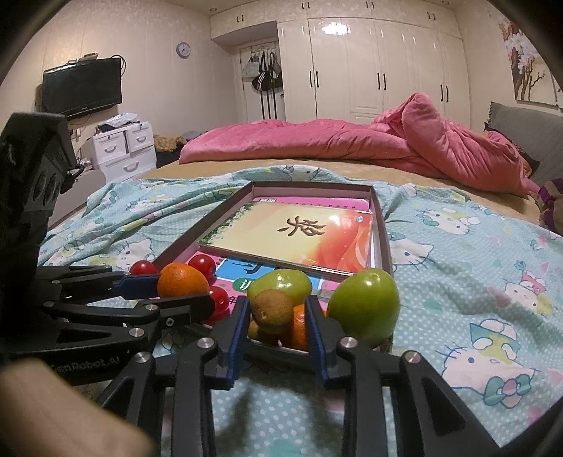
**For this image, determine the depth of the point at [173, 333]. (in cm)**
approximately 16.6 cm

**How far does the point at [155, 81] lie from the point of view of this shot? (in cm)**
approximately 145.4 cm

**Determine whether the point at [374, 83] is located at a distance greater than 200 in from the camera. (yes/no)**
no

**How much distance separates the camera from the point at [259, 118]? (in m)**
approximately 3.042 m

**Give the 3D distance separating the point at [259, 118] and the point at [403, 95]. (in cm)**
approximately 221.1 cm

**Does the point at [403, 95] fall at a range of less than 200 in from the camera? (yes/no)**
yes

